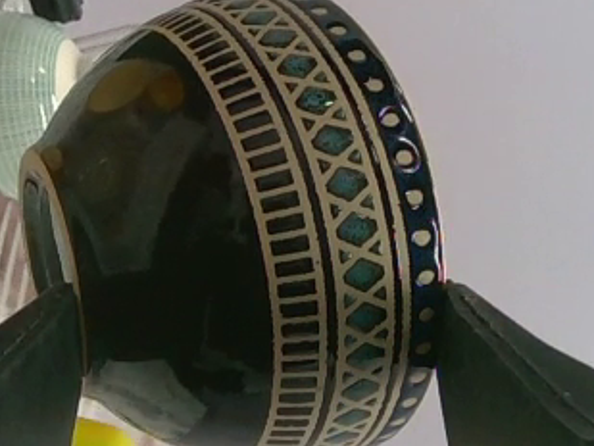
- the depth at the surface at (500, 72) in millimeters? Roughly is fine.
- Approx. 665 mm
- Which lies at a shorter distance from the camera: the surface at (477, 260) or the surface at (375, 68)?
- The surface at (375, 68)
- In terms of distance to the camera, which is greater: the surface at (185, 320) or the surface at (45, 252)?
- The surface at (45, 252)
